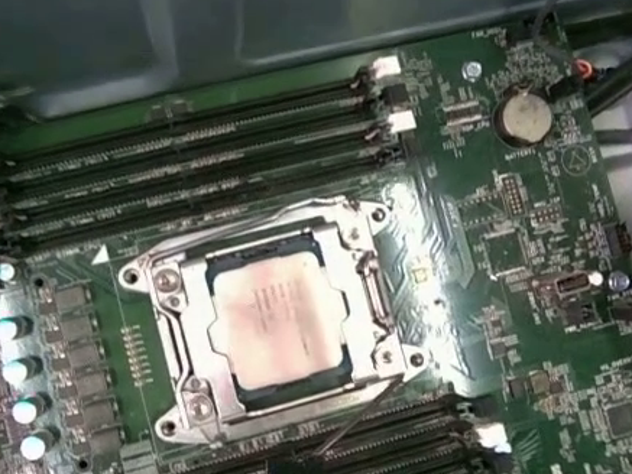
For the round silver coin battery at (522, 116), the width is 23 mm.
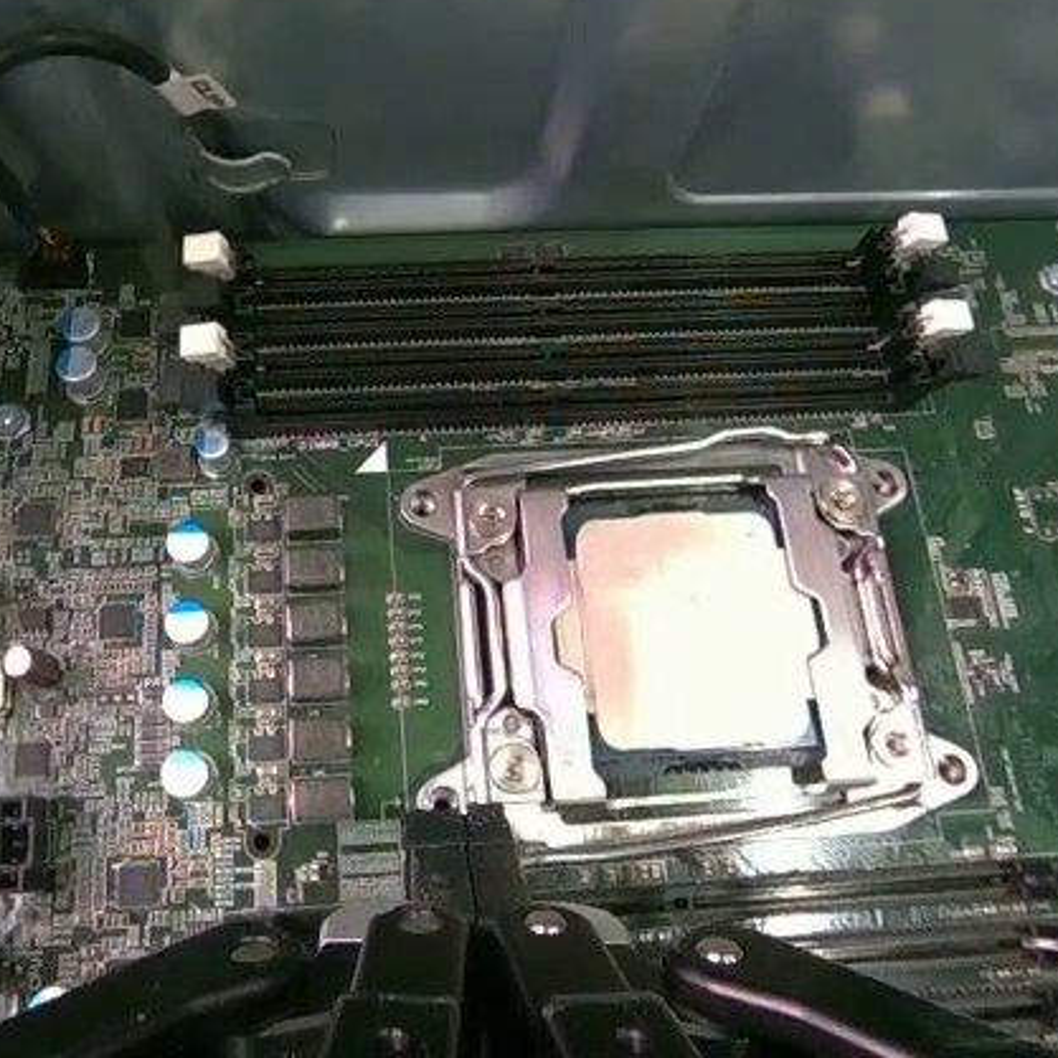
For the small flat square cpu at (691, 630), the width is 44 mm.
